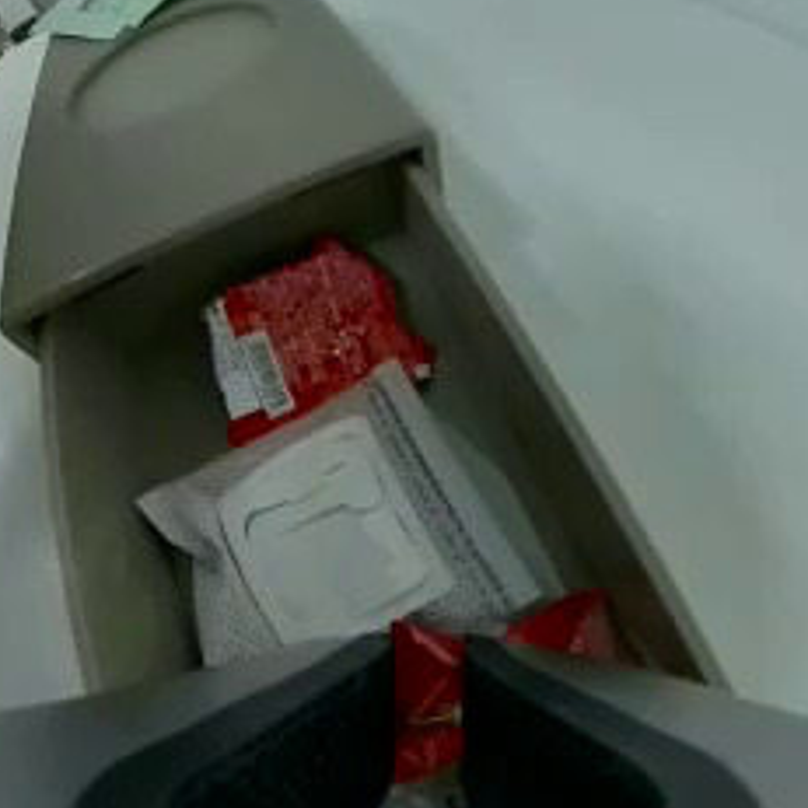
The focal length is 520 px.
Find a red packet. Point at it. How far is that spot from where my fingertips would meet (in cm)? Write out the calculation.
Where the fingertips would meet: at (409, 624), depth ≈ 10.7 cm
Red packet: at (309, 330), depth ≈ 15.0 cm
Ahead = object depth - fingertip depth = 15.0 - 10.7 = 4.3 cm
Right of the fingertips ≈ -3.2 cm
Down from the fingertips ≈ -6.6 cm
Distance = sqrt(ahead^2 + right^2 + down^2) = sqrt(4.3^2 + (-3.2)^2 + (-6.6)^2) = 8.5 cm
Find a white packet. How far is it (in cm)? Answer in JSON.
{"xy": [327, 515], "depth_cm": 12.5}
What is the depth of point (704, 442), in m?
0.147
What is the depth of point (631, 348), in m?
0.164
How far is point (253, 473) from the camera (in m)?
0.132
